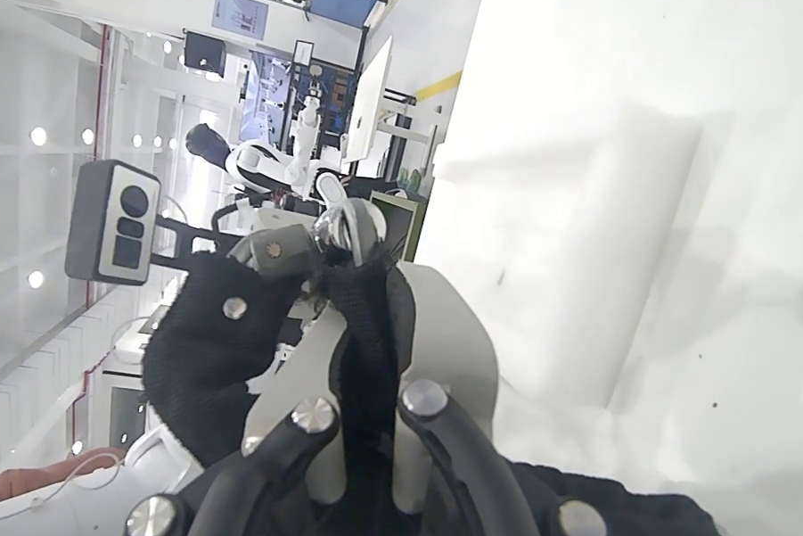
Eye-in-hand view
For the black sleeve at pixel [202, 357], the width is 3.0 centimeters.
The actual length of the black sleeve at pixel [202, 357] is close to 4.9 centimeters.
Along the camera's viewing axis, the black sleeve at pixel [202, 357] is 11.4 centimeters out.
